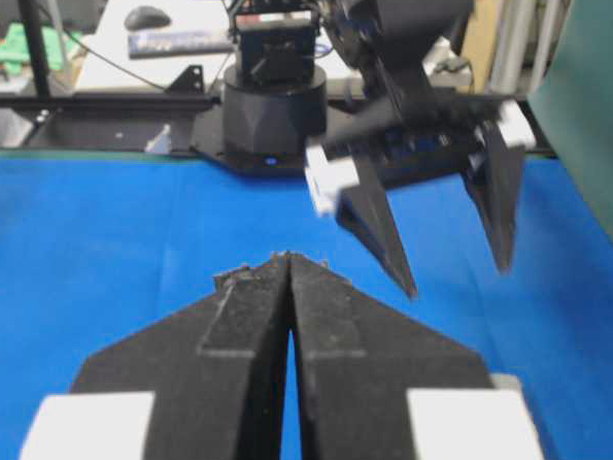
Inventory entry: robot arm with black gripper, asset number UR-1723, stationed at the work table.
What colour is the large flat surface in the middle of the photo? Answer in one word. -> Blue
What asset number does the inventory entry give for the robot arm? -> The robot arm's asset number is UR-1723.
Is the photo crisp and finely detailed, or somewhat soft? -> Somewhat soft
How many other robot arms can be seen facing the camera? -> Just one
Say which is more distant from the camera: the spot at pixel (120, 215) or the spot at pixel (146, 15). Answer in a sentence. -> Of the spot at pixel (120, 215) and the spot at pixel (146, 15), the one with the larger depth is the spot at pixel (146, 15).
